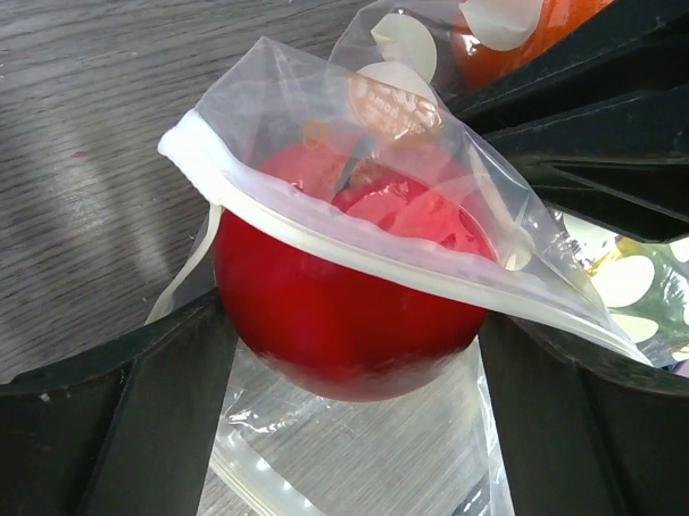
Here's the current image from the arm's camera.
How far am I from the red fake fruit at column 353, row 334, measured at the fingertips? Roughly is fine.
Roughly 5 cm.

